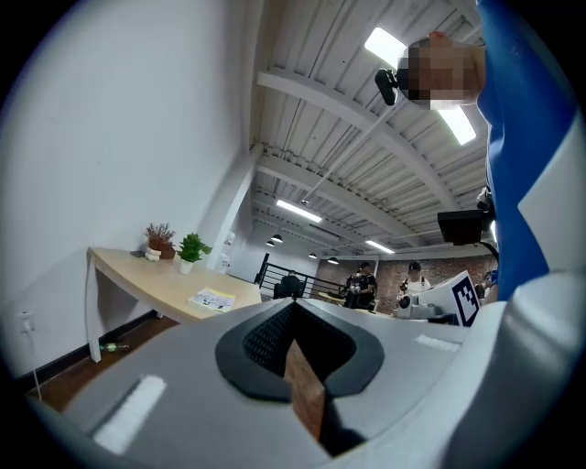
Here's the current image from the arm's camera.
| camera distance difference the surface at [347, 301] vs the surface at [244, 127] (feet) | 3 |
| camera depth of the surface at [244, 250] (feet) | 16 |
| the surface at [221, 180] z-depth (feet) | 6 |
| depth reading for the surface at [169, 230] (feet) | 4 |
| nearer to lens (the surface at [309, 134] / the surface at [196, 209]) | surface at [196, 209] |
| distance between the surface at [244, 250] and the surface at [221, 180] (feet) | 11 |
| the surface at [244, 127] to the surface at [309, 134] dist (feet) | 3 |
